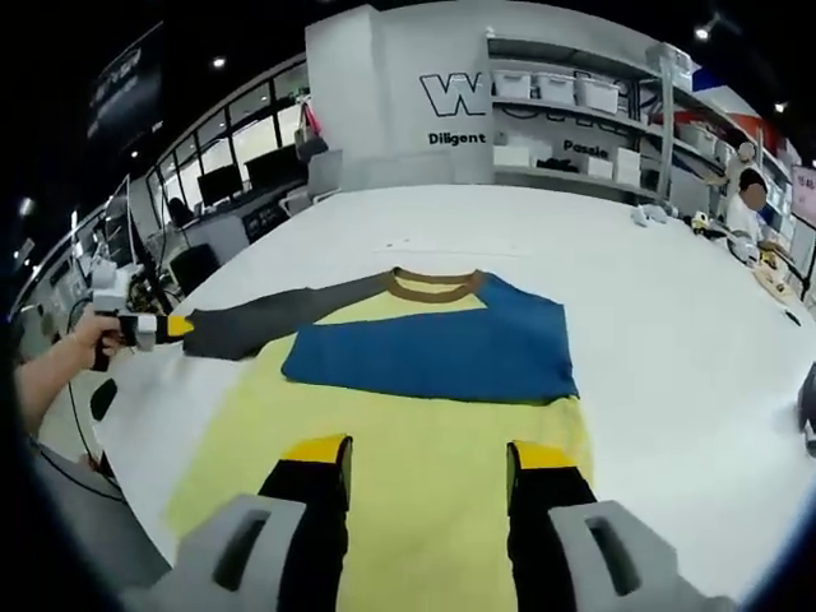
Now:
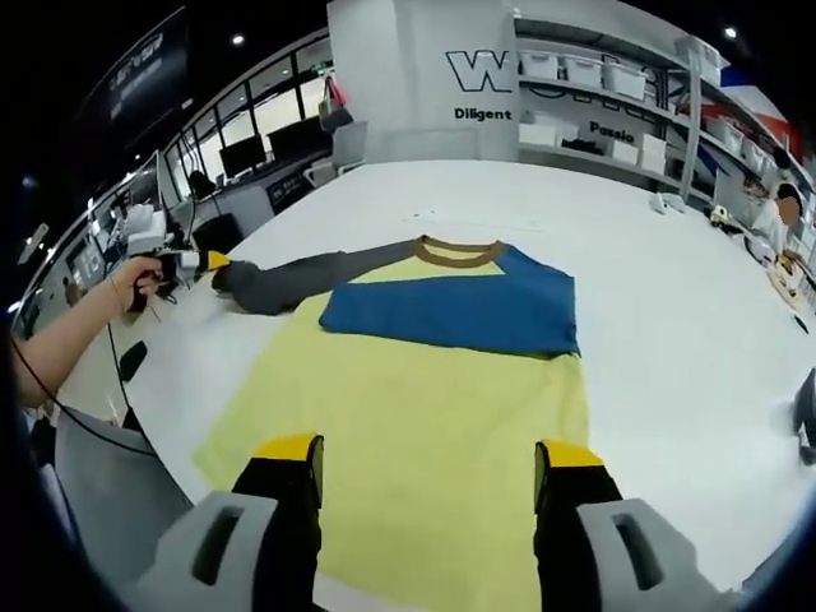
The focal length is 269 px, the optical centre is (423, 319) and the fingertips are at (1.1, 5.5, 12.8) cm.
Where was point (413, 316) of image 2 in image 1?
[386, 362]
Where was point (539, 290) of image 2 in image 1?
[526, 323]
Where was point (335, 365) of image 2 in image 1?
[300, 422]
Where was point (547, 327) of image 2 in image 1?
[539, 366]
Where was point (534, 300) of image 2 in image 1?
[521, 336]
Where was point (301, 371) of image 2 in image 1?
[263, 429]
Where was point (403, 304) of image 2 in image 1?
[374, 348]
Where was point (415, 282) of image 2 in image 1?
[386, 322]
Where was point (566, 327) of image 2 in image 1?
[561, 364]
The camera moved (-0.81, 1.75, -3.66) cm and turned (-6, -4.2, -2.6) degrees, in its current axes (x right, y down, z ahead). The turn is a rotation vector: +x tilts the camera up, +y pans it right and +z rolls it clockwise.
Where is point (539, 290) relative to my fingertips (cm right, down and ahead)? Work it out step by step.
Match in image 1: (526, 323)
Lens distortion: too large to triangulate
Depth by eye ≈ 31.2 cm
Right of the camera ≈ 14.5 cm
Down from the camera ≈ -3.6 cm
From the fingertips = (right, down, depth) − fingertips = (14.5, -3.6, 31.2) − (1.1, 5.5, 12.8) = (13.4, -9.1, 18.4) cm
Between the fingers? no
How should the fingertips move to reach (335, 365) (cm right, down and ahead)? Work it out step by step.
Match in image 1: (300, 422)
Lens distortion: too large to triangulate
Depth by eye ≈ 26.7 cm
Right of the camera ≈ -9.1 cm
Down from the camera ≈ 4.8 cm
From the fingertips = (right, down, depth) − fingertips = (-9.1, 4.8, 26.7) − (1.1, 5.5, 12.8) = (-10.2, -0.7, 13.9) cm
Between the fingers? no
